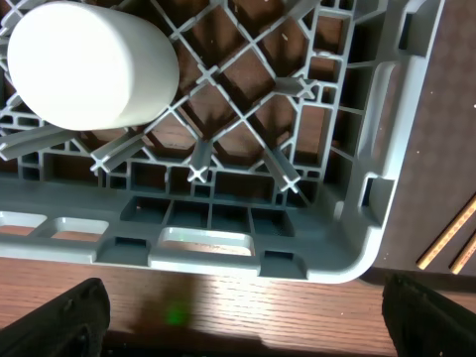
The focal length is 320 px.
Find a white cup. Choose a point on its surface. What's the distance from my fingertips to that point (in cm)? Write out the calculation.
Where the fingertips would meet: pixel (239, 293), depth ~ 9.5 cm
White cup: pixel (91, 64), depth ~ 14.4 cm
Forward = object depth - fingertip depth = 14.4 - 9.5 = 4.9 cm
Right of the fingertips ~ -6.7 cm
Down from the fingertips ~ -8.5 cm
Total distance = sqrt(forward**2 + right**2 + down**2) = sqrt(4.9**2 + (-6.7)**2 + (-8.5)**2) = 11.9 cm
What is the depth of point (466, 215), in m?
0.297
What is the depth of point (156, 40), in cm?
19.0
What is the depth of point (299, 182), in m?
0.268
